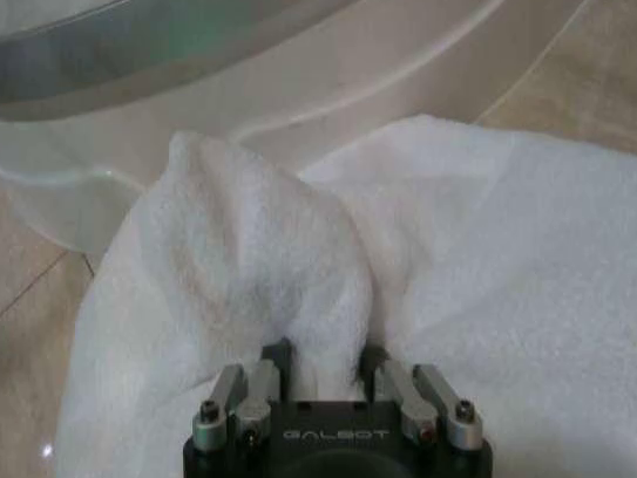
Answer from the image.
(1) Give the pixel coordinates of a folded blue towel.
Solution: Not in frame.
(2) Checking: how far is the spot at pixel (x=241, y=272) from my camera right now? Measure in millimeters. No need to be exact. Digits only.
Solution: 208
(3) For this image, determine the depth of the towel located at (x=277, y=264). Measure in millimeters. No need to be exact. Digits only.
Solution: 205
